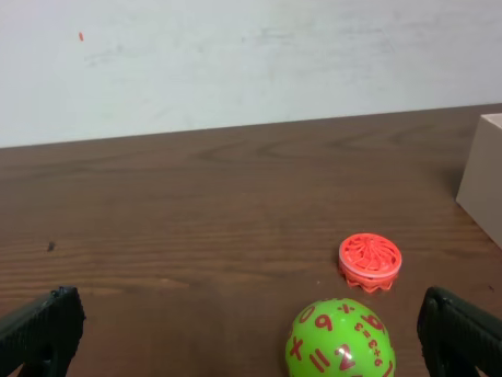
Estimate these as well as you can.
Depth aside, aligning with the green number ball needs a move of 55 millimeters right and 95 millimeters down.
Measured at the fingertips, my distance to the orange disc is 233 millimeters.
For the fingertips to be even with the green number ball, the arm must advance 69 millimeters.
